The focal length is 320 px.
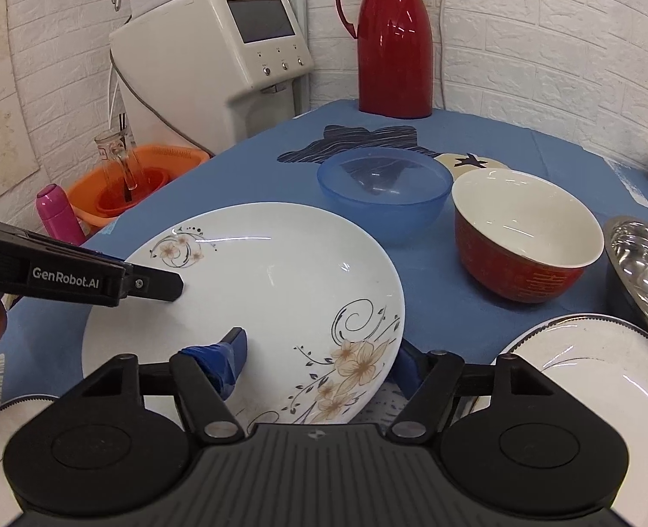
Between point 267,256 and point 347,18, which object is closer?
point 267,256

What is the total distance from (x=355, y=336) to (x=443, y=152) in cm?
32.0

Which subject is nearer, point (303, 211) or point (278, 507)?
point (278, 507)

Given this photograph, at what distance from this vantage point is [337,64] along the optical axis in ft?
1.962

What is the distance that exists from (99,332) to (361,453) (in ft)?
0.497

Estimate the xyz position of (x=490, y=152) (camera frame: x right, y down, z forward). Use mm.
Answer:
(228, -150, 376)

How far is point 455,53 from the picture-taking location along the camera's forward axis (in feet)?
1.548

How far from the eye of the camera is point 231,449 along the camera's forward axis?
5.0cm

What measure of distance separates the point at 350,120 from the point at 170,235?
399 mm

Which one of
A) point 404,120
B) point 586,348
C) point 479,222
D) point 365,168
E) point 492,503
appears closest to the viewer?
point 492,503

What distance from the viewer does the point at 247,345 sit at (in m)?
0.156

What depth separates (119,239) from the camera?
0.874 ft

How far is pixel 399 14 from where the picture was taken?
1.304ft

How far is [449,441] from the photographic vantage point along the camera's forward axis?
0.167ft

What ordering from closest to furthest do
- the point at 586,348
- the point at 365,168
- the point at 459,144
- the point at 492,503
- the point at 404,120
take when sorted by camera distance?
the point at 492,503, the point at 586,348, the point at 365,168, the point at 459,144, the point at 404,120

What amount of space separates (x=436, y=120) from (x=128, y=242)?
1.624 feet

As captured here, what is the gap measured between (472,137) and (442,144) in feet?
0.261

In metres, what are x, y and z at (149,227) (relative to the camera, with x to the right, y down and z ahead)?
(-0.169, -0.035, 0.277)

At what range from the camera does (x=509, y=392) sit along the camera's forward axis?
6.6 centimetres

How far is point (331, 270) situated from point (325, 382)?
63 millimetres

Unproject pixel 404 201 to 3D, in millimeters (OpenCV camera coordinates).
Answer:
(74, -57, 284)

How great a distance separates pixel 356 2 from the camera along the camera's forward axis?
0.465 meters

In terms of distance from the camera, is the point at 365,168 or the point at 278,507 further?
the point at 365,168
